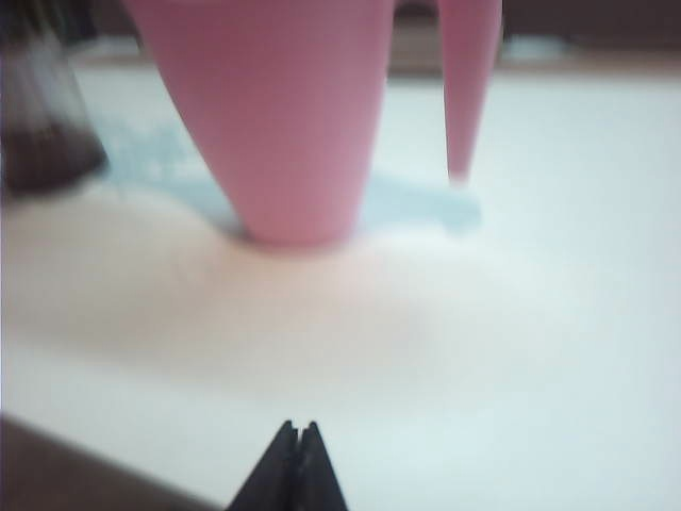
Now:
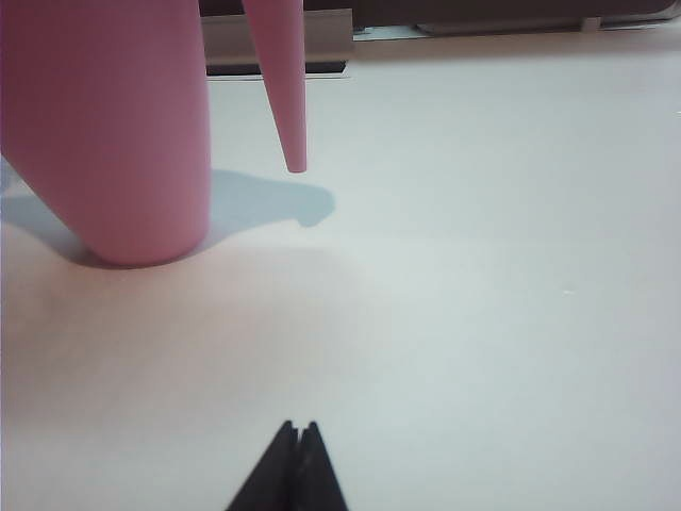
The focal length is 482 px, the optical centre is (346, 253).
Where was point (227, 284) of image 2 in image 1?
[372, 282]
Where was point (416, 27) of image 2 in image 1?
[568, 37]
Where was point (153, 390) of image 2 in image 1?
[305, 375]
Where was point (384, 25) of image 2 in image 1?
[533, 32]
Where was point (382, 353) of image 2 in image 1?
[539, 379]
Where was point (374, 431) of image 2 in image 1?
[532, 460]
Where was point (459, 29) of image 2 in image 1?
[616, 41]
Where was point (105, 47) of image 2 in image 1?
[309, 44]
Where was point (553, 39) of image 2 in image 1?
out of view
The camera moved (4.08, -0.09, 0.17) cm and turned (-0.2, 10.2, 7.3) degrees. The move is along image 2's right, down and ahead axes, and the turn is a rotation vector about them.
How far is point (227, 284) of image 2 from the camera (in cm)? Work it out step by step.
Same point in image 1: (372, 282)
Lens distortion: small
With the camera's turn undone = (372, 282) rotated by (0.2, -10.2, -7.3) degrees = (290, 282)
Disparity in x = 290 - 227 = 63 px
Pixels from centre = 290 - 346 = -56 px
Depth = (focal length * move right - pixels from centre * move ahead) / disparity = (482 * 4.08 - (-56) * 0.17) / 63 = (1966.56 - (-9.52)) / 63 = 1976.08 / 63 = 31.4 cm
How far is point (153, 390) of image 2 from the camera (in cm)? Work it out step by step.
Same point in image 1: (305, 375)
Lens distortion: small
With the camera's turn undone = (305, 375) rotated by (0.2, -10.2, -7.3) degrees = (233, 387)
Disparity in x = 233 - 153 = 80 px
Pixels from centre = 233 - 346 = -113 px
Depth = (focal length * move right - pixels from centre * move ahead) / disparity = (482 * 4.08 - (-113) * 0.17) / 80 = (1966.56 - (-19.21)) / 80 = 1985.77 / 80 = 24.8 cm
